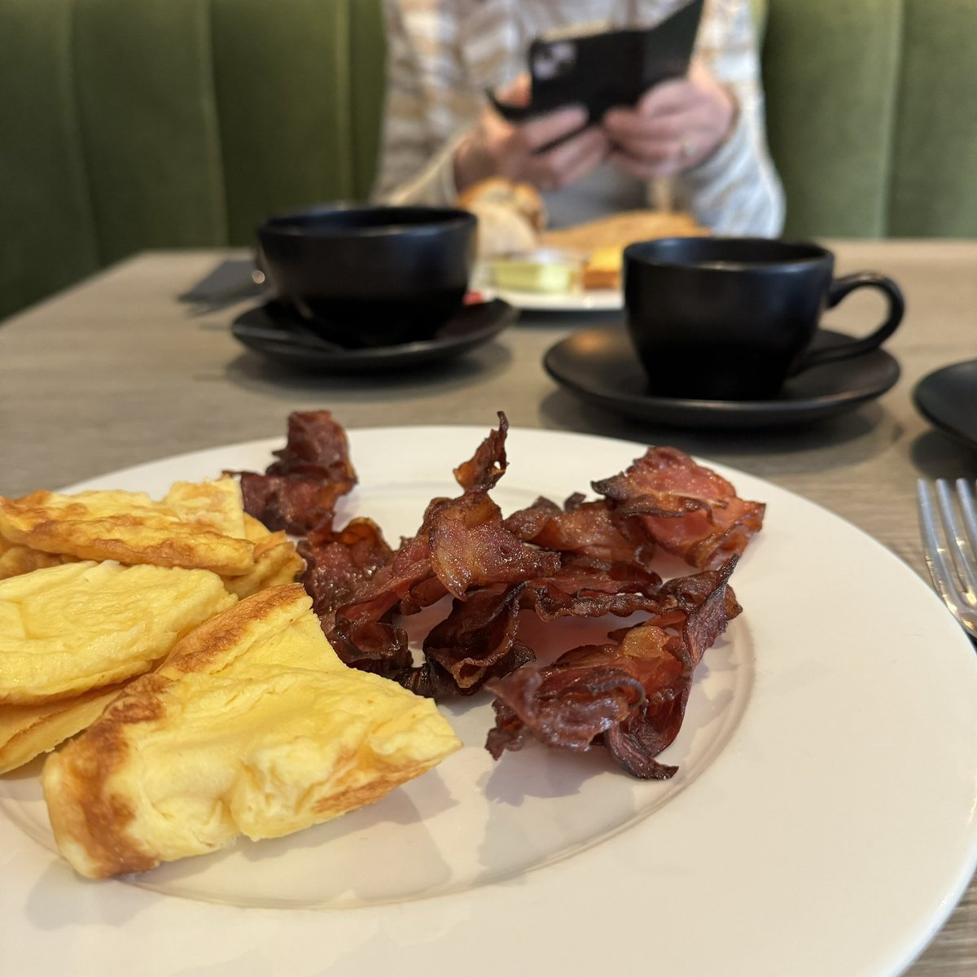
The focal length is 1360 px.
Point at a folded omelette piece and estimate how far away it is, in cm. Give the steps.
Pixel: (236, 743)
Edges: (49, 808), (427, 699)
Apparent size = sqrt((427 - 49)**2 + (808 - 699)**2) = 393 px
Physical size ~ 9.9 cm
Distance from the camera = focal length * physical size / apparent size = 1360 * 9.9 / 393 = 34.3 cm
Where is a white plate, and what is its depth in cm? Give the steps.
Pixel: (550, 298)
Edges: (472, 286), (622, 304)
Apparent size = sqrt((622 - 472)**2 + (304 - 286)**2) = 151 px
Physical size ~ 8.4 cm
Distance from the camera = focal length * physical size / apparent size = 1360 * 8.4 / 151 = 75.7 cm
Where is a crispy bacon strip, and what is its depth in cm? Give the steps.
Pixel: (438, 568)
Edges: (348, 663), (506, 424)
Apparent size = sqrt((506 - 348)**2 + (663 - 424)**2) = 287 px
Physical size ~ 8.6 cm
Distance from the camera = focal length * physical size / apparent size = 1360 * 8.6 / 287 = 40.8 cm
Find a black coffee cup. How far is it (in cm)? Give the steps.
Pixel: (738, 313)
Edges: (628, 316), (904, 308)
Apparent size = sqrt((904 - 628)**2 + (316 - 308)**2) = 276 px
Physical size ~ 11.1 cm
Distance from the camera = focal length * physical size / apparent size = 1360 * 11.1 / 276 = 54.7 cm
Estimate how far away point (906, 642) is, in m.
0.385
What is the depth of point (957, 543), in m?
0.443
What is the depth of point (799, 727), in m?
0.362
